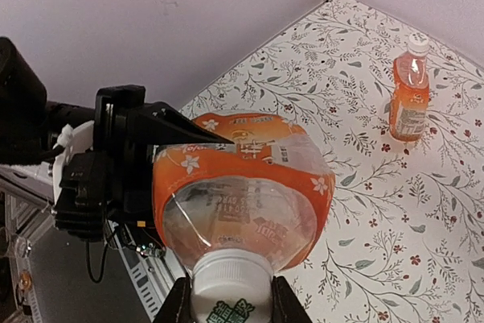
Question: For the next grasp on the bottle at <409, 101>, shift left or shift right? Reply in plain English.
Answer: From what I can see, right.

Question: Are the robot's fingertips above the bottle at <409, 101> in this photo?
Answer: No.

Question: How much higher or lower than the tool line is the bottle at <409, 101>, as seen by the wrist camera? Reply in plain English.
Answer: Estimate: 0.4 in up.

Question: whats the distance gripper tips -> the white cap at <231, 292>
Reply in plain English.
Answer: I'd put it at 0.6 in.

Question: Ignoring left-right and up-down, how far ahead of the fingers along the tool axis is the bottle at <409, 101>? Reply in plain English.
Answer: Still 9.8 in.

